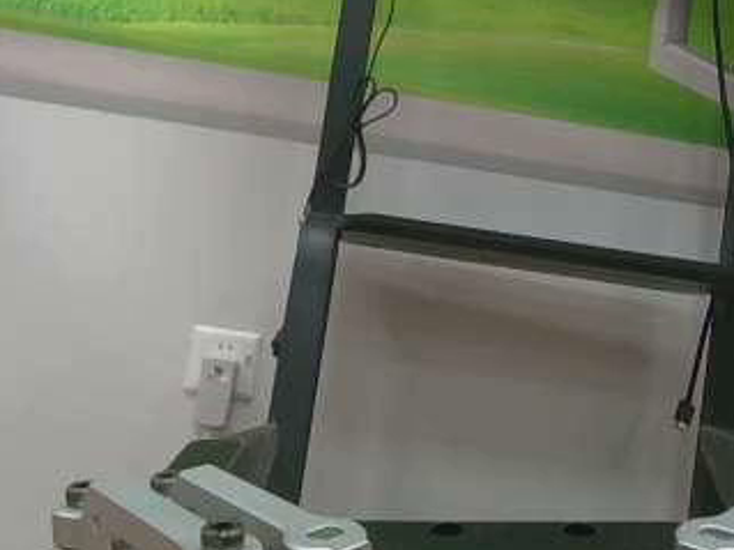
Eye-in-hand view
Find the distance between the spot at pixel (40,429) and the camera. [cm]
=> Around 117.0 cm
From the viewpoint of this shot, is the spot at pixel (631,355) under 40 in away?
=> No
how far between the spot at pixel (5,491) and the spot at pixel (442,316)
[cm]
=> Around 58.8 cm
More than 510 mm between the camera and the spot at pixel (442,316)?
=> Yes
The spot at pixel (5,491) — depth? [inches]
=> Around 46.0 in
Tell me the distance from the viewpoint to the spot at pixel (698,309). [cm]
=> Around 121.8 cm
